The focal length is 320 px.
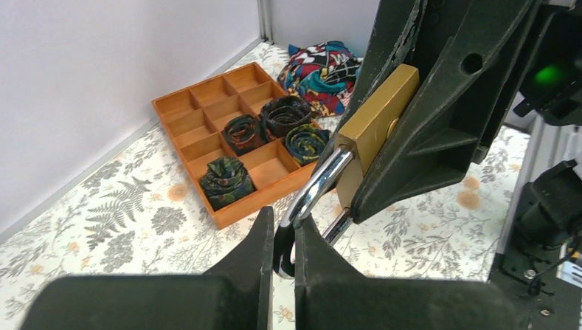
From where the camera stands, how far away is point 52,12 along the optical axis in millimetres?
497

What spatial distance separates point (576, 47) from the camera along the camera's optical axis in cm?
20.9

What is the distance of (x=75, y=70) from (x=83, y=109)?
74 millimetres

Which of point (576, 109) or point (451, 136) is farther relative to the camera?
point (576, 109)

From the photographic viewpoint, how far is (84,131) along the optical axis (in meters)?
0.61

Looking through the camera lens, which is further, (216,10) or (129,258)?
(216,10)

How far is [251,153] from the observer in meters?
0.59

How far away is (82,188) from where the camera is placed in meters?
0.61

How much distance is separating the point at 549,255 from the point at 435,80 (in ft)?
1.69

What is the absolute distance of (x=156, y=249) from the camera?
52.5 centimetres

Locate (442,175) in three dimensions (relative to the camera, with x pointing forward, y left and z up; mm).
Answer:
(166, -80, -5)

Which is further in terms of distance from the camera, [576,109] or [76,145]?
[76,145]

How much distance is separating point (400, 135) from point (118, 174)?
0.63m

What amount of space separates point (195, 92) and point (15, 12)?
326 mm

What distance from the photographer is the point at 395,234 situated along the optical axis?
1.728ft

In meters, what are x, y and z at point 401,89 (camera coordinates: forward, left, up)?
(0.138, -0.048, 0.033)

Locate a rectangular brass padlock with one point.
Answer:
(380, 114)

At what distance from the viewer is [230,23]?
83.7 cm
